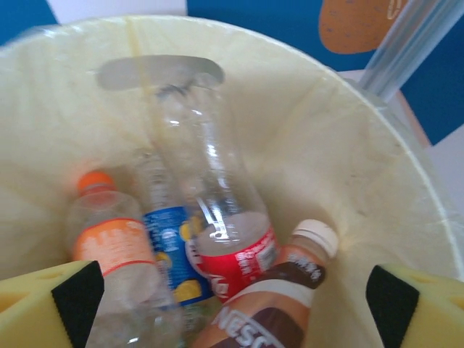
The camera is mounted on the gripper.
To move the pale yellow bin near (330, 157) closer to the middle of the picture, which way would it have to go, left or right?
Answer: left
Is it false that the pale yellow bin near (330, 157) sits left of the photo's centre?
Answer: yes
